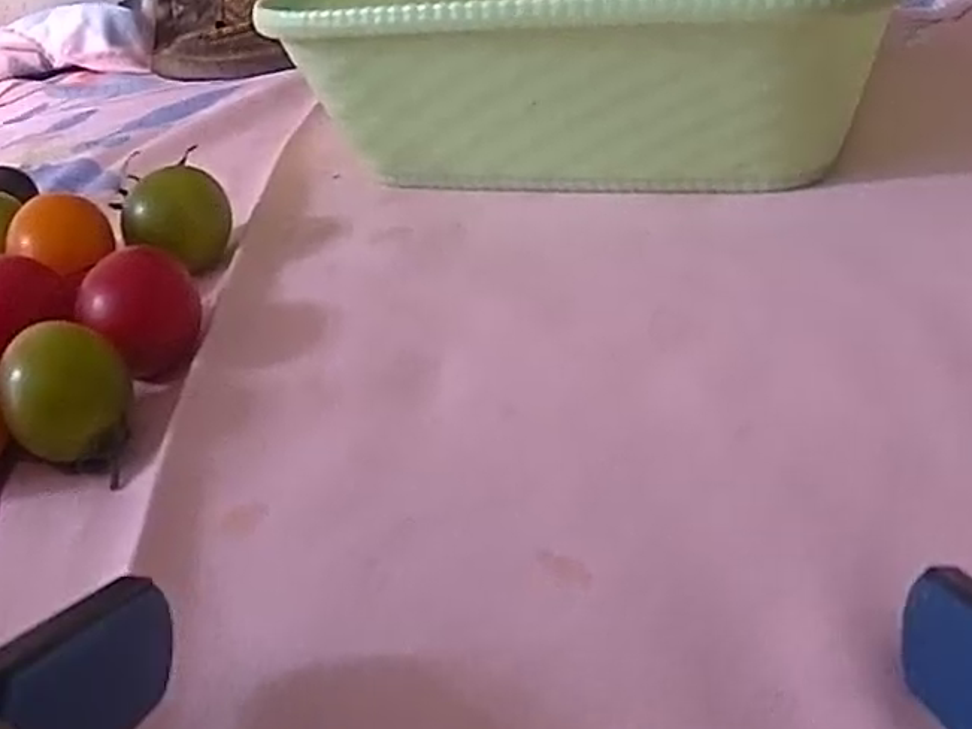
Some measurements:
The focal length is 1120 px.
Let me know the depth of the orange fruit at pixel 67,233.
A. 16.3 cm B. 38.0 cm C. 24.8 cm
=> C
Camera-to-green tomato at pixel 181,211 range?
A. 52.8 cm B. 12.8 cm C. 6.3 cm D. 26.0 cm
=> D
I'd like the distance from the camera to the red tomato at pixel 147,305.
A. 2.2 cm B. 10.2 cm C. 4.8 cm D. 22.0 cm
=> D
